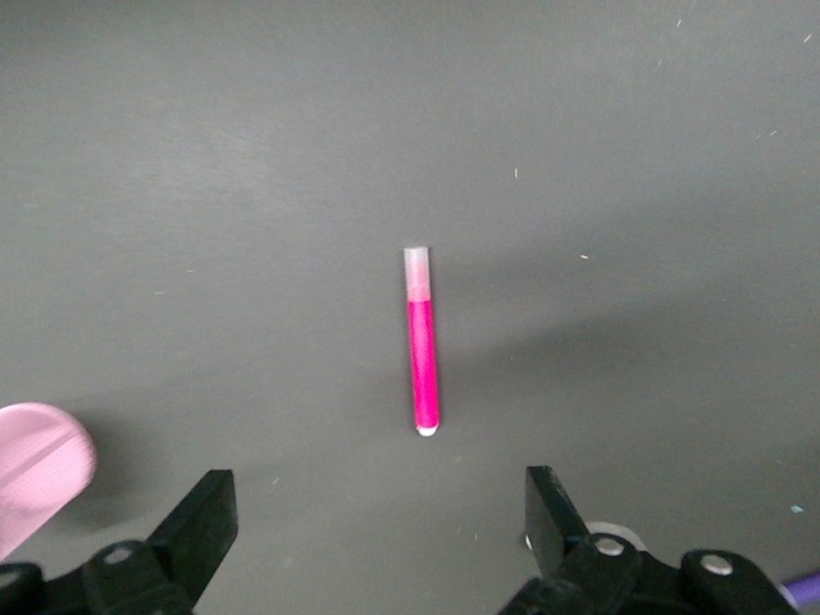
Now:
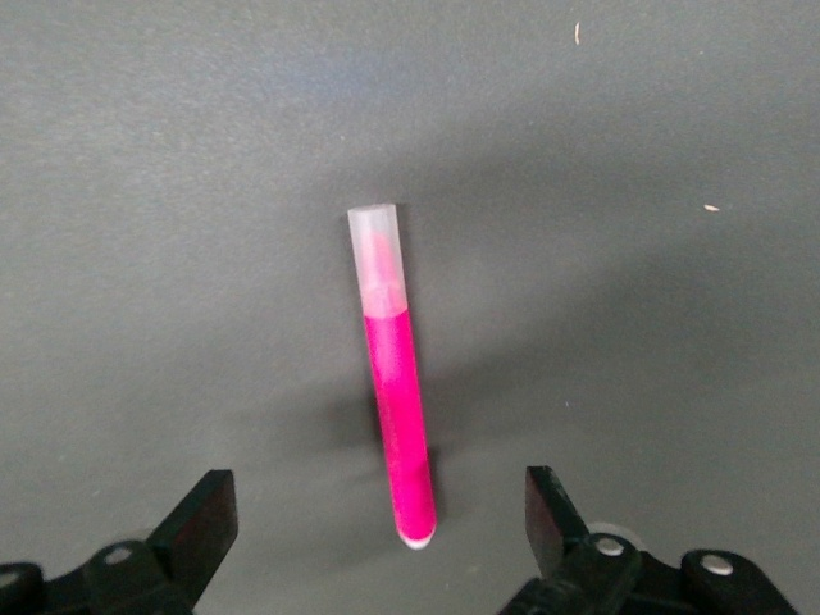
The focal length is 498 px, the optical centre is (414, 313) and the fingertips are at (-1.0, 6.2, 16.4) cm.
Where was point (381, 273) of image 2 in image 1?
[419, 279]
